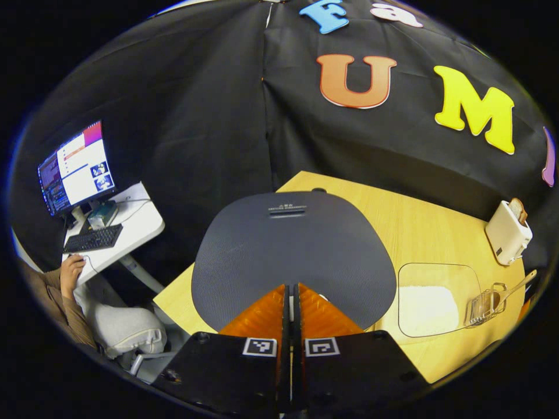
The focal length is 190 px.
**Question:** What's the range from the camera to the pale wooden worktop at pixel (418, 227)?
**Answer:** The depth is 44.9 centimeters.

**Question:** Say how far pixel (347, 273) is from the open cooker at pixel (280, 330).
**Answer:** I can't find the open cooker in this picture.

